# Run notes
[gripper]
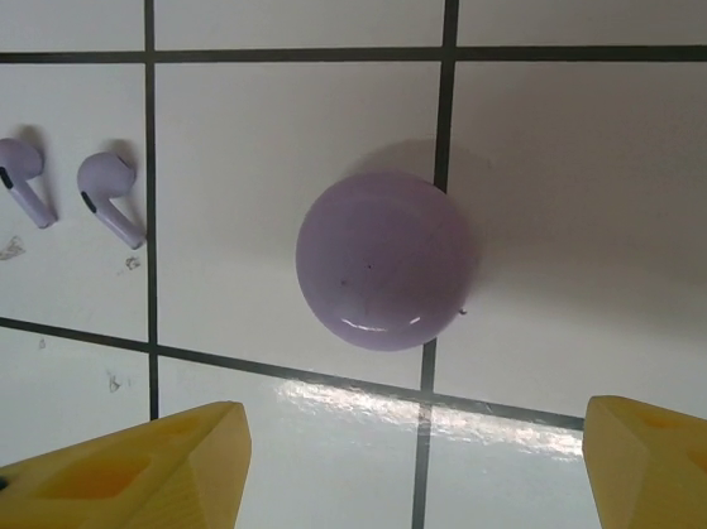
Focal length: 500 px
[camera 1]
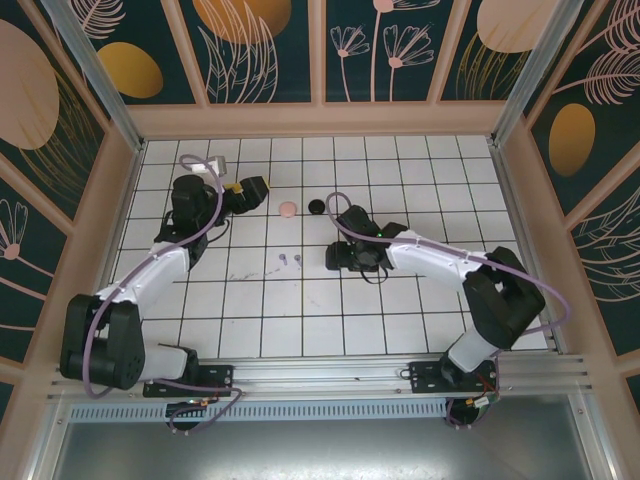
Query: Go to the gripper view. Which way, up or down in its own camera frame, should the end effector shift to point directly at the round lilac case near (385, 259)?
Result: up
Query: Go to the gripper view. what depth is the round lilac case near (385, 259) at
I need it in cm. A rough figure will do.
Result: 13
